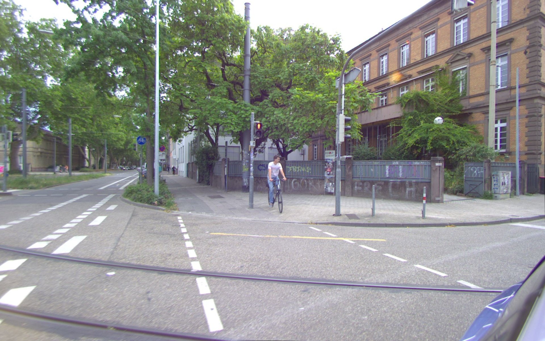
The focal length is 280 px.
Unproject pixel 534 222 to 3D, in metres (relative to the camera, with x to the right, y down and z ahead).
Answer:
(8.24, 1.65, 8.76)

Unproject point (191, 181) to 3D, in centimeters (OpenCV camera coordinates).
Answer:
(-735, 132, 2681)

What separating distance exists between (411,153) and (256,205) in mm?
15542

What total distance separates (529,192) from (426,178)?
8.99 metres

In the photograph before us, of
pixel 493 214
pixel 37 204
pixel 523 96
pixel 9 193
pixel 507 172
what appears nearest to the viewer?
pixel 493 214

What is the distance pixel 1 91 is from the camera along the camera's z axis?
37.1m

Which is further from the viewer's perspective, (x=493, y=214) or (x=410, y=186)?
(x=410, y=186)

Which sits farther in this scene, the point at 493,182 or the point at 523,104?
the point at 523,104

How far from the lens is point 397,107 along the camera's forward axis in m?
24.6

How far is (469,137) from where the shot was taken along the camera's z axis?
19460 mm

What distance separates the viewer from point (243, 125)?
14.6 metres

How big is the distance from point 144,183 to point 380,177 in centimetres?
1200

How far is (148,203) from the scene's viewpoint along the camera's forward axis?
37.1ft

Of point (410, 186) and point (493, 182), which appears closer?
point (410, 186)

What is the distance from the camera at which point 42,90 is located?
35656 mm

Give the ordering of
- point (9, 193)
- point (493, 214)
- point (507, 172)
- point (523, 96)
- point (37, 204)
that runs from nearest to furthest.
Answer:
1. point (493, 214)
2. point (37, 204)
3. point (507, 172)
4. point (9, 193)
5. point (523, 96)

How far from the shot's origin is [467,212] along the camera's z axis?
391 inches

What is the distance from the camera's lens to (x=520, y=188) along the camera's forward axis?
51.6 ft

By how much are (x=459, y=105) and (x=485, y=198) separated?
11.4 m

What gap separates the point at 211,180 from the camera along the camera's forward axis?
20.7 m

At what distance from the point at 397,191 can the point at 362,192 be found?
1.58m

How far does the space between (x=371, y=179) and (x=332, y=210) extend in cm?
439

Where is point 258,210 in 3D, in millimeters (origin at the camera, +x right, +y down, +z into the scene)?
(-388, 1501, 10264)
